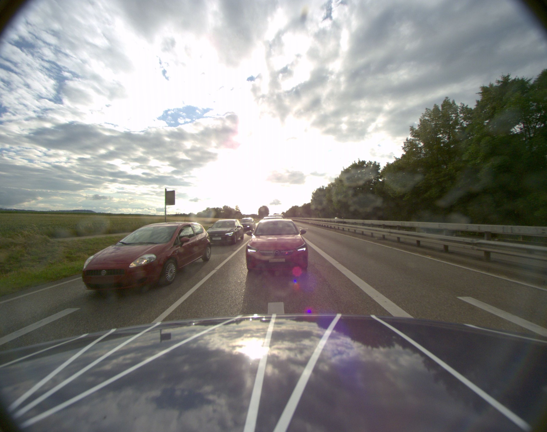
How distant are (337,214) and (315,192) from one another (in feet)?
80.3

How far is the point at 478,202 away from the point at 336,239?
14.0m

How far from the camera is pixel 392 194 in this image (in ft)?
89.2

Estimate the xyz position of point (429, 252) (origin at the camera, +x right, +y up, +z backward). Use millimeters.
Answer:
(6168, -1359, -7660)

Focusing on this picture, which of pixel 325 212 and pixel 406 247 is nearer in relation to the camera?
pixel 406 247

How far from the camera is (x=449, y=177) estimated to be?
17.8 meters

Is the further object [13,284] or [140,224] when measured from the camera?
[140,224]

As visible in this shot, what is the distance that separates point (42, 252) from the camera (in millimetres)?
8445

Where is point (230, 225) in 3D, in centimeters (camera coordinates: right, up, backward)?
(-284, -48, -1247)

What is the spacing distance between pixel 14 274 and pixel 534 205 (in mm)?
26353

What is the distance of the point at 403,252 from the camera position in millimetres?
7993

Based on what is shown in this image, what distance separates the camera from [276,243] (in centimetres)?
526

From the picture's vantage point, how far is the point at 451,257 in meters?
6.68

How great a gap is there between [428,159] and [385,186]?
7249 mm

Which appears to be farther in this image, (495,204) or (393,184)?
(393,184)

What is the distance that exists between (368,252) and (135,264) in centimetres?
821

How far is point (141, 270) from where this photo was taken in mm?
3961

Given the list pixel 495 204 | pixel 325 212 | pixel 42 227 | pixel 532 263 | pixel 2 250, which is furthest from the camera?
pixel 325 212

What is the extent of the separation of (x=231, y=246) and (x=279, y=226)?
231 inches

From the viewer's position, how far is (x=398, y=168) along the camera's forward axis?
21.7 m

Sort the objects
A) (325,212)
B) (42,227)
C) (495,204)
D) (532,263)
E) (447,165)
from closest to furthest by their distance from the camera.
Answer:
(532,263), (42,227), (495,204), (447,165), (325,212)

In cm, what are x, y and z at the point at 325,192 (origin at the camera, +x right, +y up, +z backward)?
(1739, 878, -6610)

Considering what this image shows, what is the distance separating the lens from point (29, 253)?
8108 mm
